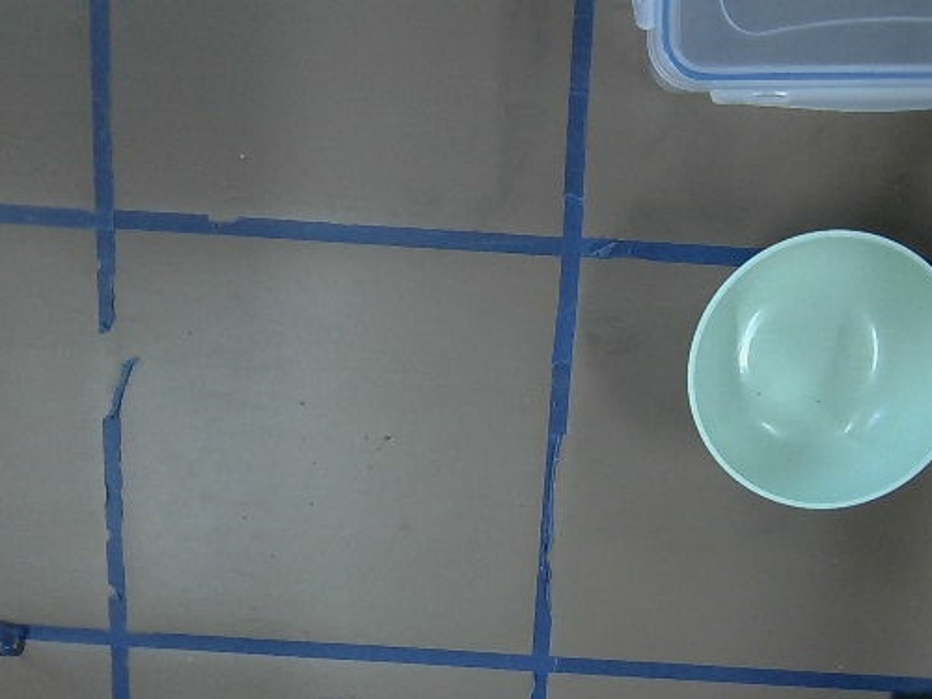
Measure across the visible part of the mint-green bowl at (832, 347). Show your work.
True size ≈ 13.4 cm
Edges: (829, 232), (829, 507)
Apparent size = 507 - 232 = 275 px
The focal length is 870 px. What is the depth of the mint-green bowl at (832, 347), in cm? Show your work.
Depth = focal length × true size / apparent size = 870 × 13.4 / 275 = 42.4 cm
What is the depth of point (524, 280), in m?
0.46
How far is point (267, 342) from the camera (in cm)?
46.9
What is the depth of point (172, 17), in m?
0.44
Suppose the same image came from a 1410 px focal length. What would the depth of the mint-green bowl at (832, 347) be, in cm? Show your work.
Depth = focal length × true size / apparent size = 1410 × 13.4 / 275 = 68.7 cm
